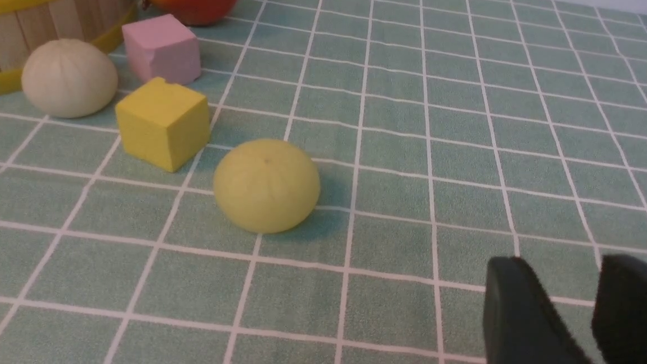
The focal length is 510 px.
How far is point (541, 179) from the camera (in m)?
0.338
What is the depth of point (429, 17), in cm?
48.5
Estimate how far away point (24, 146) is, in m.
0.295
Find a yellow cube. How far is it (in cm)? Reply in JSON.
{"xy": [163, 113], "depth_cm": 27.9}
